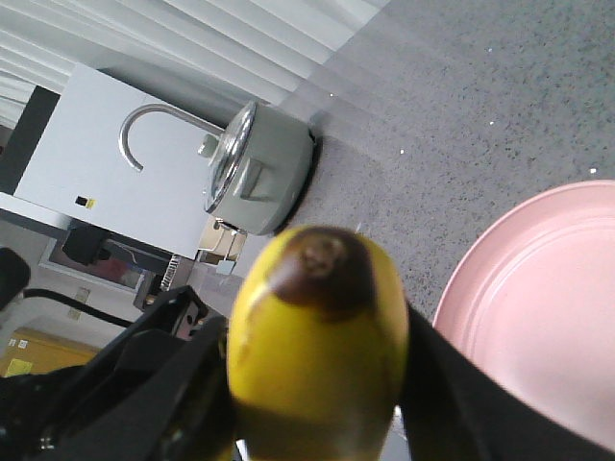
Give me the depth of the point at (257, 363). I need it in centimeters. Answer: Roughly 7.9 cm.
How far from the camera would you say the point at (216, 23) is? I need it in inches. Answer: Roughly 43.2 in.
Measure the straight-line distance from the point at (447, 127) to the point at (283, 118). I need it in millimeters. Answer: Roughly 430 mm.
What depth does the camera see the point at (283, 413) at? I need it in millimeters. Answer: Roughly 80 mm.
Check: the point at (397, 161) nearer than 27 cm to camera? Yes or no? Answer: No.
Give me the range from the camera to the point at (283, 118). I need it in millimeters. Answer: Roughly 881 mm.
